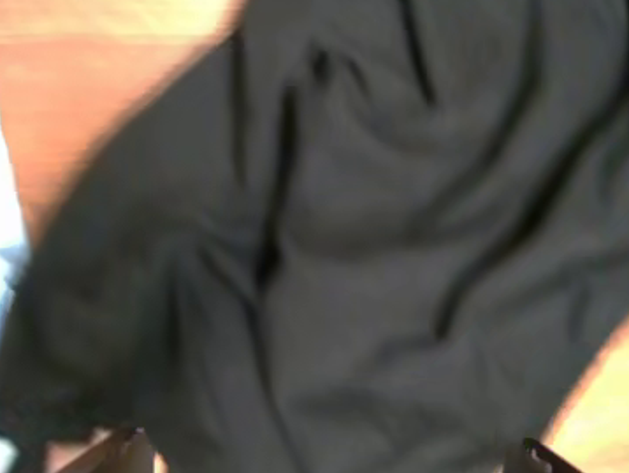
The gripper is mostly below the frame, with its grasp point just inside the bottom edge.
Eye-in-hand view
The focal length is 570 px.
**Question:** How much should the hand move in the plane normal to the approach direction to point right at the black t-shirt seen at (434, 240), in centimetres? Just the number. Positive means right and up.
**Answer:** [6.5, -7.7]

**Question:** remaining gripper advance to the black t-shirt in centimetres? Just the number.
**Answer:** 25.8

